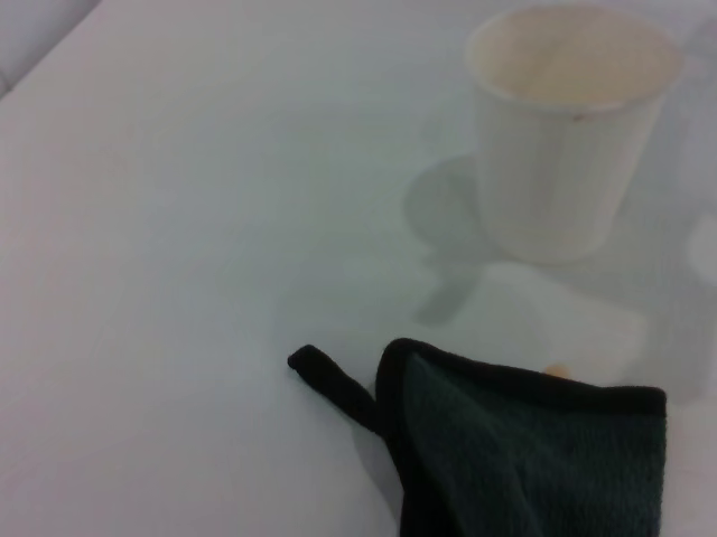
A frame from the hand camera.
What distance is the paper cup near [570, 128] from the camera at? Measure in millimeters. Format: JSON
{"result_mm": 220}

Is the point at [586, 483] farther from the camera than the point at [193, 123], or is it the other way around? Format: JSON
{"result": "point at [193, 123]"}

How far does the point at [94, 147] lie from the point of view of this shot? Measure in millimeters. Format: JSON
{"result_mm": 362}

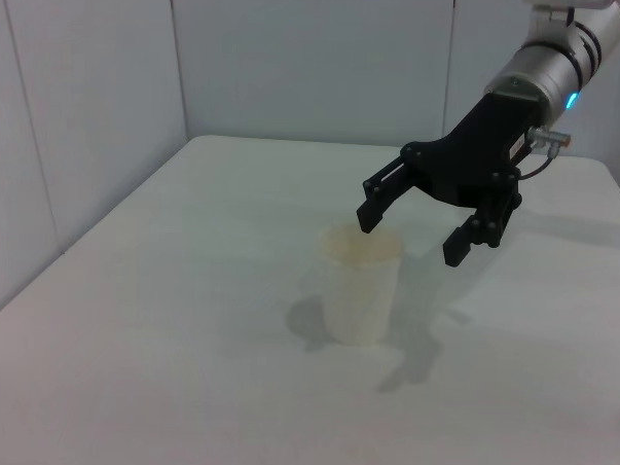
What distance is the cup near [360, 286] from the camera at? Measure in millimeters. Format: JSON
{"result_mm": 471}

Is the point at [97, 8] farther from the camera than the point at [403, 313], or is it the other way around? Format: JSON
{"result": "point at [97, 8]"}

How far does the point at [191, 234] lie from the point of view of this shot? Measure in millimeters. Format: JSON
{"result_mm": 683}

